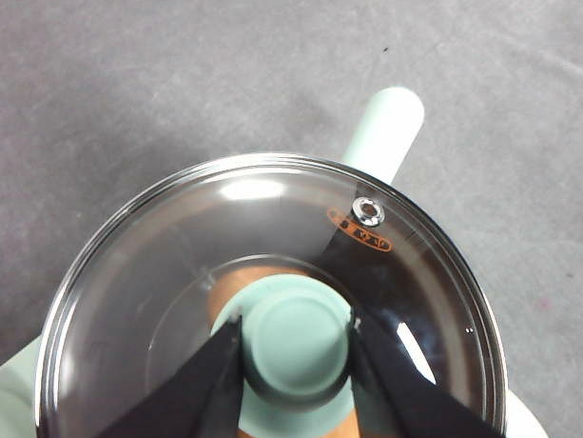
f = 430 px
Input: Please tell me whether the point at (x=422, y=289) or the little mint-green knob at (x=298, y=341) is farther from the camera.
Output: The point at (x=422, y=289)
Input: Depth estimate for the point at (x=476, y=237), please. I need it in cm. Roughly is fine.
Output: 35 cm
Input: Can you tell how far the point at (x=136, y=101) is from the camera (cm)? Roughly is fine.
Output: 35 cm
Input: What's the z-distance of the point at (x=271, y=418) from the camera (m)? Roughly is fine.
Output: 0.11 m
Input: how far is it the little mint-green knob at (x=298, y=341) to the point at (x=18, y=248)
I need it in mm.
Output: 263 mm
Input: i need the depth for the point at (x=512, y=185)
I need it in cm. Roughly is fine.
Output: 37 cm
